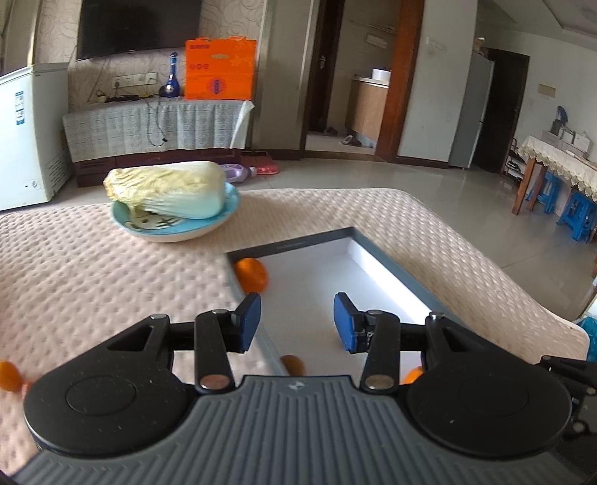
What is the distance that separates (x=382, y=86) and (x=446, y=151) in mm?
1005

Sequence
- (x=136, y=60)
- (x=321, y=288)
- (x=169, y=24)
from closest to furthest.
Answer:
(x=321, y=288)
(x=169, y=24)
(x=136, y=60)

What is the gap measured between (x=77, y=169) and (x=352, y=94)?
3090 millimetres

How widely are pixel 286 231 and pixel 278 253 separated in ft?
0.331

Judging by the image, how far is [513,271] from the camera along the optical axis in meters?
1.306

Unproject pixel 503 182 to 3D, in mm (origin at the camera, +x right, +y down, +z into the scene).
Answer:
(2793, -690, 2993)

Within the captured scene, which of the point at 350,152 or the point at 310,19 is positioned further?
the point at 350,152

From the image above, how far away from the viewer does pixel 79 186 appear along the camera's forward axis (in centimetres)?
139.2

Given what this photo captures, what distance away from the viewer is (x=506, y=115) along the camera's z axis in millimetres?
2839

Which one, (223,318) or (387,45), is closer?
(223,318)

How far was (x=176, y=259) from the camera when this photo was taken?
1.059ft

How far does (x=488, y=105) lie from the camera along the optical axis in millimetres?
2792

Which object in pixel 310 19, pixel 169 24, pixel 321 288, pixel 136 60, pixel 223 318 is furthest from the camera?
pixel 310 19

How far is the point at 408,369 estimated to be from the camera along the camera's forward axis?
22.2 centimetres

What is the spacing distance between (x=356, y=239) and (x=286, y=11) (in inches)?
78.65

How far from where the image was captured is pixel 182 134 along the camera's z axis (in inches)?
57.87

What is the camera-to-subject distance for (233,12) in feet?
4.767

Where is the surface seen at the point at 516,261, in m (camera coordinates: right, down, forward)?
(1.425, 0.180, 1.401)

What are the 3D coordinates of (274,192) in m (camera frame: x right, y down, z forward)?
(-0.044, -0.079, 0.525)

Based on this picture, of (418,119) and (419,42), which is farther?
(418,119)

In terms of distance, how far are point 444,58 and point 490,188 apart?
1.536 m

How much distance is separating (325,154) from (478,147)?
2.372 m

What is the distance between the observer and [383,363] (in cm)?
6.5
